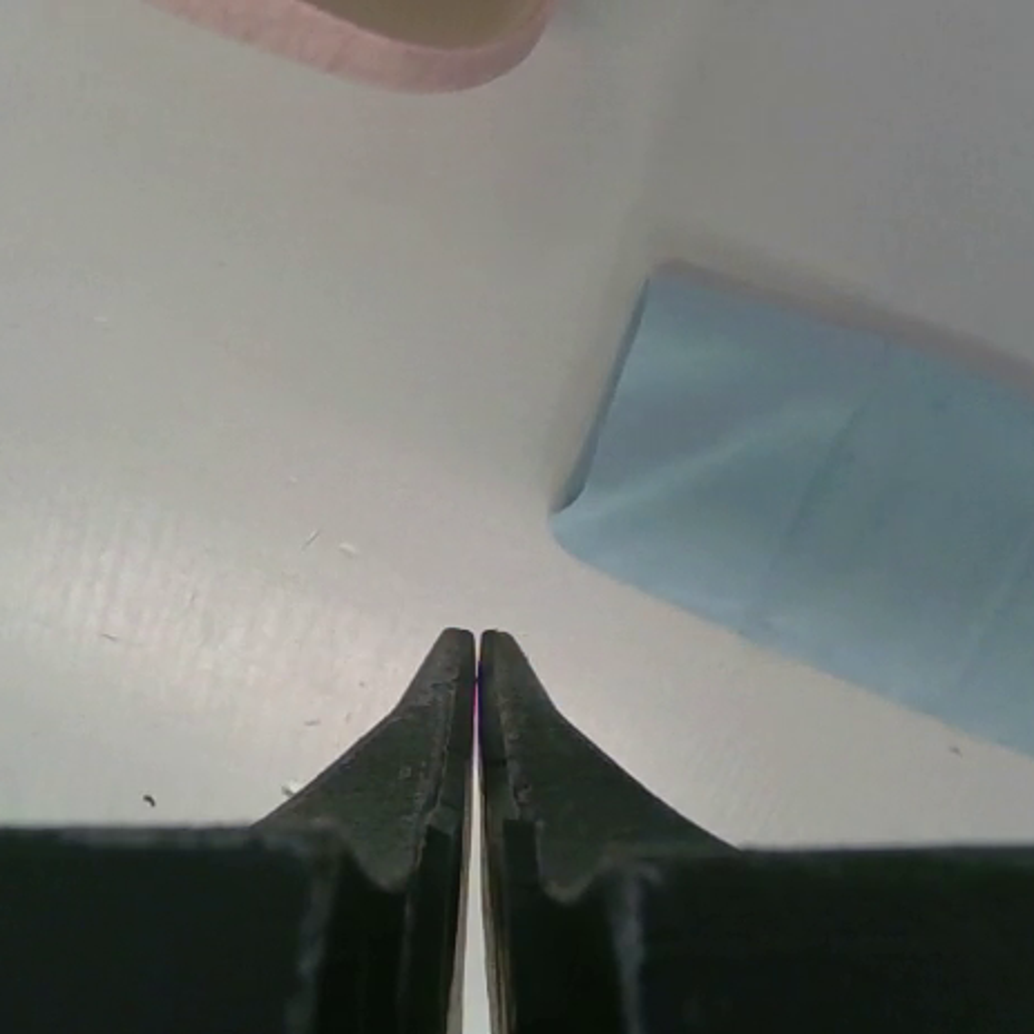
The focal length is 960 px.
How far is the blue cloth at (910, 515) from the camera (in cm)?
20.4
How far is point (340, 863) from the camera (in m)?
0.04
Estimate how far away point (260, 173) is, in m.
0.20
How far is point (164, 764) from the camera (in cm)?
23.1
